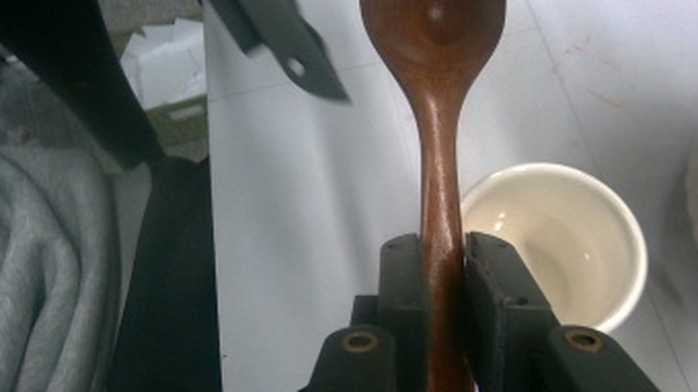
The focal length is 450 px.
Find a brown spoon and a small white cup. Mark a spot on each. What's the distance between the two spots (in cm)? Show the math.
Brown spoon: pixel (432, 35), depth ~ 10.7 cm
Small white cup: pixel (540, 206), depth ~ 17.2 cm
Difference in the image plane ~ 5.8 cm
Depth difference = 17.2 - 10.7 = 6.5 cm
Straight-line distance = sqrt(difference in the image plane**2 + depth difference**2) = sqrt(5.8**2 + 6.5**2) = 8.7 cm
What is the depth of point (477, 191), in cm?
15.2
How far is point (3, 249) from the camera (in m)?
0.27
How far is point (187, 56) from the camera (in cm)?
94.7
